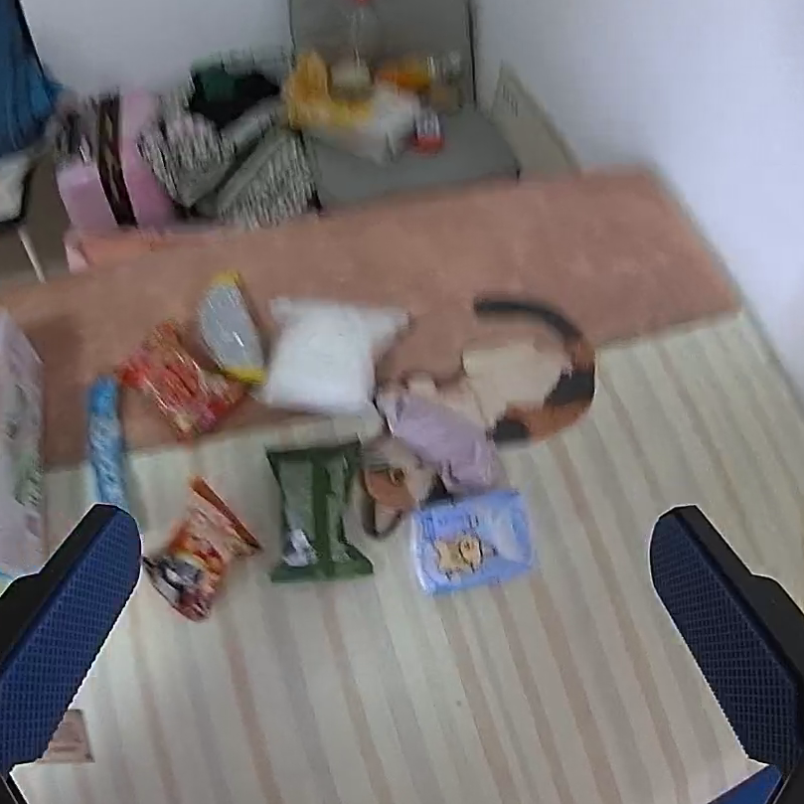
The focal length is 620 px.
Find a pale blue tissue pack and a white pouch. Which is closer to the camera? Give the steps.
Pale blue tissue pack: pixel (475, 540), depth ≈ 48.2 cm
White pouch: pixel (326, 356), depth ≈ 54.2 cm
Depths: 48.2 < 54.2
Answer: pale blue tissue pack
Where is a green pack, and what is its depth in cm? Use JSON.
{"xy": [316, 510], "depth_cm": 47.8}
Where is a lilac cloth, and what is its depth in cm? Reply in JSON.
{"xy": [440, 440], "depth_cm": 52.2}
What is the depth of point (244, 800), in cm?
37.9
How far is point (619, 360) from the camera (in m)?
0.62
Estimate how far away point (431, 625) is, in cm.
47.0
